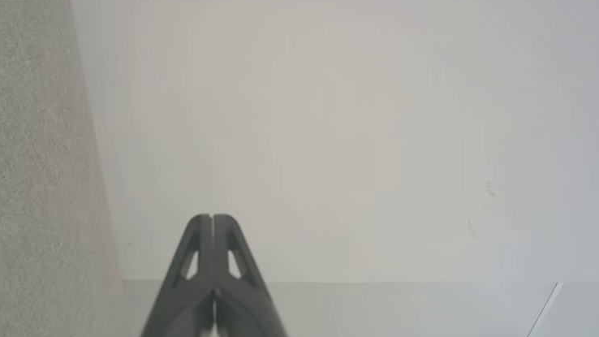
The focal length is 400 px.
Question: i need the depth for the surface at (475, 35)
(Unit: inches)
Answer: 25 in

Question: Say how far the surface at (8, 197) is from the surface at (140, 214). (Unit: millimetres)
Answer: 543 mm

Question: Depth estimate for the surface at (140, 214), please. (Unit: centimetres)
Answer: 73 cm

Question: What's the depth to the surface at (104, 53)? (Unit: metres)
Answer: 0.57 m

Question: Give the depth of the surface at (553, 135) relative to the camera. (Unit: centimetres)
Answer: 71 cm

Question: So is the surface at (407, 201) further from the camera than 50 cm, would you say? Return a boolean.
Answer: True

